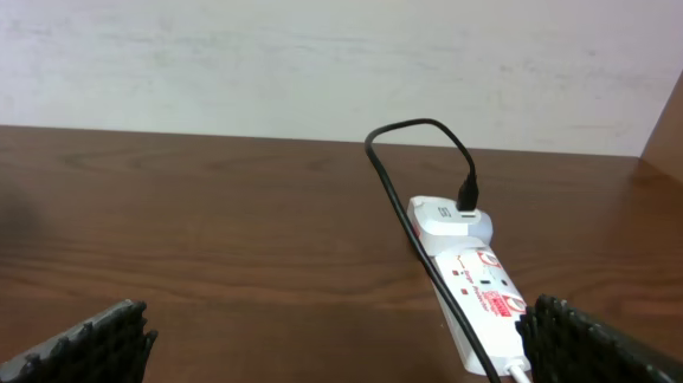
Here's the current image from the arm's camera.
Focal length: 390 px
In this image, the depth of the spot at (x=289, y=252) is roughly 37.4 centimetres.
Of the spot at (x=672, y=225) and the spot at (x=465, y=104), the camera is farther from the spot at (x=465, y=104).
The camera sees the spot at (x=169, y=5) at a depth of 50.8 centimetres.
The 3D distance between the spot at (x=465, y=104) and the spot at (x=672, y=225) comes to 30.1 centimetres.
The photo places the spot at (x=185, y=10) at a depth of 51.2 centimetres.
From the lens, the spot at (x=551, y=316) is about 8.9 centimetres away.
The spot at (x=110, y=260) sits 34.9 centimetres from the camera.
